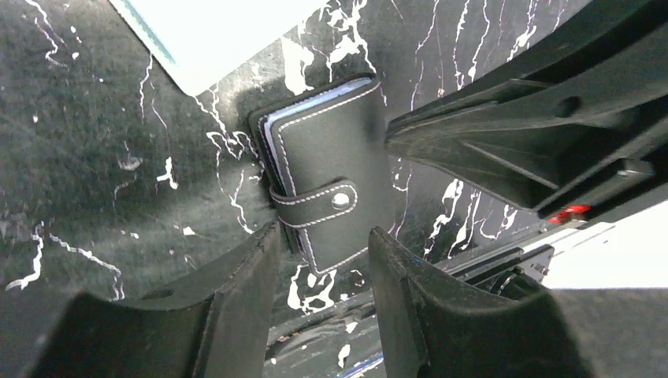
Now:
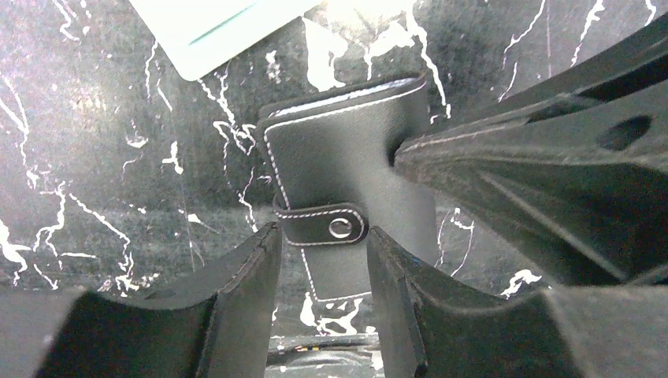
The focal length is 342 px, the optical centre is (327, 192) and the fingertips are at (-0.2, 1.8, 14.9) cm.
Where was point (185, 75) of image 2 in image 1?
[187, 91]
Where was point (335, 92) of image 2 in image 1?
[312, 93]
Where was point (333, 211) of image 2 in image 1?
[334, 189]
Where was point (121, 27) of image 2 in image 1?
[115, 50]
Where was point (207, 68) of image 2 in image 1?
[209, 84]
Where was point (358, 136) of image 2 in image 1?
[341, 127]
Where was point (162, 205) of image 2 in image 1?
[157, 224]
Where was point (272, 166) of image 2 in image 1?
[275, 162]
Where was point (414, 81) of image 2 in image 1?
[371, 79]
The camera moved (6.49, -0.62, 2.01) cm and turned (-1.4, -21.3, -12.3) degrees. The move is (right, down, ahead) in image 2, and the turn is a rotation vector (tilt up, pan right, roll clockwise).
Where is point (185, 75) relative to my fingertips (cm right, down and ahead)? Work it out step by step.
Match in image 1: (187, 91)
Lens distortion: small
With the camera's turn undone = (187, 91) rotated by (1.4, 21.3, 12.3) degrees = (343, 76)
Disparity in x = 343 - 185 = 158 px
Pixels from centre = 343 - 327 = 16 px
Depth = (focal length * move right - pixels from centre * move ahead) / disparity = (342 * 6.49 - 16 * 2.01) / 158 = (2219.58 - 32.16) / 158 = 2187.42 / 158 = 13.8 cm
Right of the camera = (x - centre x) * depth / focal length = (185 - 327) * 13.8 / 342 = -5.7 cm
Down from the camera = (y - centre y) * depth / focal length = (75 - 192) * 13.8 / 342 = -4.7 cm
Offset = (right, down, depth) - fingertips = (-5.7, -4.7, 13.8) - (-0.2, 1.8, 14.9) = (-5.5, -6.5, -1.1) cm
Between the fingers? no
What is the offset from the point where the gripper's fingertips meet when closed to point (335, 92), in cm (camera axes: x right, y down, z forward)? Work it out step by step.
Match in image 1: (312, 93)
Lens distortion: small
With the camera's turn undone = (312, 93) rotated by (1.4, 21.3, 12.3) degrees = (468, 90)
Disparity in x = 468 - 335 = 133 px
Pixels from centre = 468 - 327 = 141 px
Depth = (focal length * move right - pixels from centre * move ahead) / disparity = (342 * 6.49 - 141 * 2.01) / 133 = (2219.58 - 283.41) / 133 = 1936.17 / 133 = 14.6 cm
Right of the camera = (x - centre x) * depth / focal length = (335 - 327) * 14.6 / 342 = 0.3 cm
Down from the camera = (y - centre y) * depth / focal length = (92 - 192) * 14.6 / 342 = -4.3 cm
Offset = (right, down, depth) - fingertips = (0.3, -4.3, 14.6) - (-0.2, 1.8, 14.9) = (0.5, -6.1, -0.3) cm
Between the fingers? no
